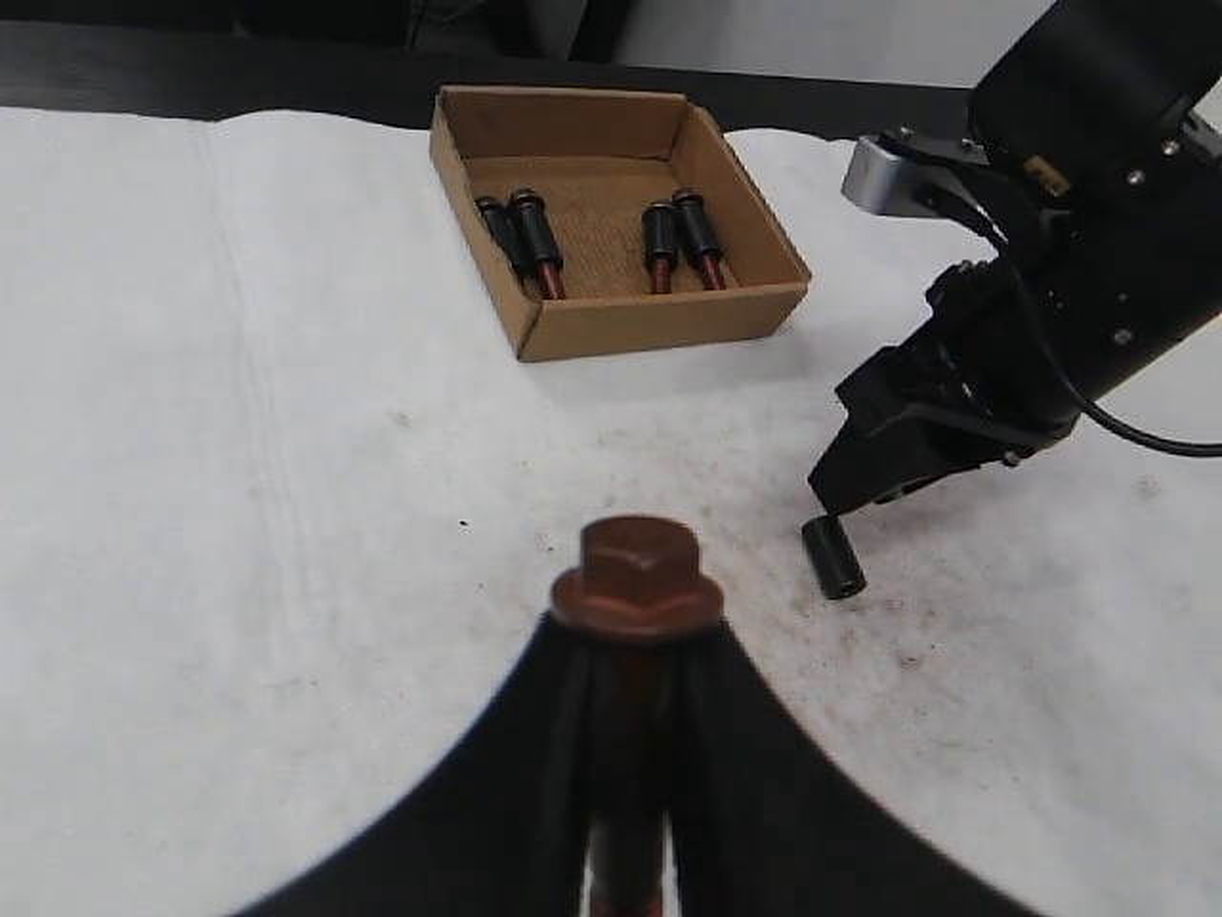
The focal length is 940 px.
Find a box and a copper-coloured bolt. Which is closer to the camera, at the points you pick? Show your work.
Box: pixel (638, 318), depth ≈ 44.3 cm
Copper-coloured bolt: pixel (636, 574), depth ≈ 10.3 cm
Comparison: 10.3 < 44.3
Closer: copper-coloured bolt
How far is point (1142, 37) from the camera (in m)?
0.281
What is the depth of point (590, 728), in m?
0.101
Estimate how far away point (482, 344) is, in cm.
43.9
